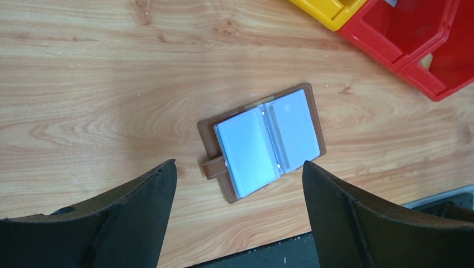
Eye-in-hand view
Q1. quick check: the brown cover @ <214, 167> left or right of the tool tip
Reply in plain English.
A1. Measured against the claw, the brown cover @ <214, 167> lies left.

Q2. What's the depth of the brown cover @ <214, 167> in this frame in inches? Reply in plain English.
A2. Measured from the camera, the brown cover @ <214, 167> is 10.5 inches away.

